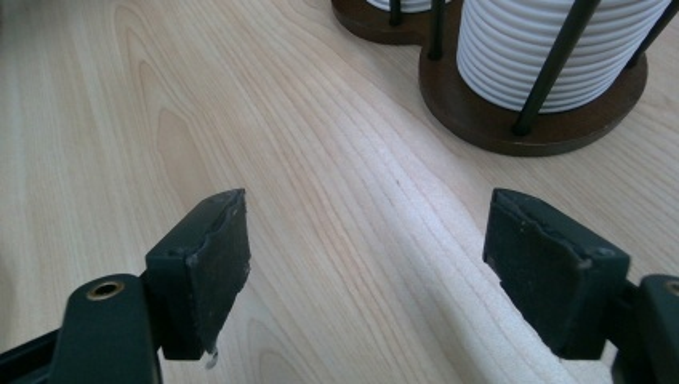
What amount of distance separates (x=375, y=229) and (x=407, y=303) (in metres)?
0.037

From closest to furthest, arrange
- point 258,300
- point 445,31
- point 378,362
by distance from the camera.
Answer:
1. point 378,362
2. point 258,300
3. point 445,31

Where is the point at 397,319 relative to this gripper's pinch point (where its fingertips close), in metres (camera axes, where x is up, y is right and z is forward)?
(-0.048, 0.016, 0.037)

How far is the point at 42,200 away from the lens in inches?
8.68

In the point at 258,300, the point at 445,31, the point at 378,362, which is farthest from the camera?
the point at 445,31

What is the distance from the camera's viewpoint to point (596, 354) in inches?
2.74

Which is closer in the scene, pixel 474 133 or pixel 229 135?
pixel 474 133

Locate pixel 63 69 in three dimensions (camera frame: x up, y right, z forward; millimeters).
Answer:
(99, -222, 278)

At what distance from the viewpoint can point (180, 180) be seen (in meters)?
0.206

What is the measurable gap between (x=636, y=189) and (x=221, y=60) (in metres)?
0.251

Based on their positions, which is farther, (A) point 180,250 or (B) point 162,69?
(B) point 162,69

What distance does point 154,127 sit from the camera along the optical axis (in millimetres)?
229

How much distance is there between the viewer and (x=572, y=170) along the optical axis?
0.533ft

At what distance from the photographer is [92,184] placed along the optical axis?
21.8 centimetres

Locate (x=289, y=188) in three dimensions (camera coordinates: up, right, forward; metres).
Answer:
(0.002, -0.027, 0.188)

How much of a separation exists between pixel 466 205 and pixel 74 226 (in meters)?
0.223

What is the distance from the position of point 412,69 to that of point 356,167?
0.239ft

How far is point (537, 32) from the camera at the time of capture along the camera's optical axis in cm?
13.2

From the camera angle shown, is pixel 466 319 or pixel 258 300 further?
pixel 258 300

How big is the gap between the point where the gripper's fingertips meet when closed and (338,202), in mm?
67

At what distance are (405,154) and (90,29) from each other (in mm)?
298

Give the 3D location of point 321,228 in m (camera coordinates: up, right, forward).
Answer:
(-0.018, -0.009, 0.174)

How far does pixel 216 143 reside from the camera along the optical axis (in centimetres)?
21.2

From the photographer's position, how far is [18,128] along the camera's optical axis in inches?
10.11

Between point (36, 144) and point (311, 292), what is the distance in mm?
233

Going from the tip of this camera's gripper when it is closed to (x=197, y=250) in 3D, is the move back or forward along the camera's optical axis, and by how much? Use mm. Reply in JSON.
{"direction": "back", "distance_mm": 46}

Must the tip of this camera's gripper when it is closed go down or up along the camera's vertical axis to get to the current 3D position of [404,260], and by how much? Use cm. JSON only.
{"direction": "down", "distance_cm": 2.5}
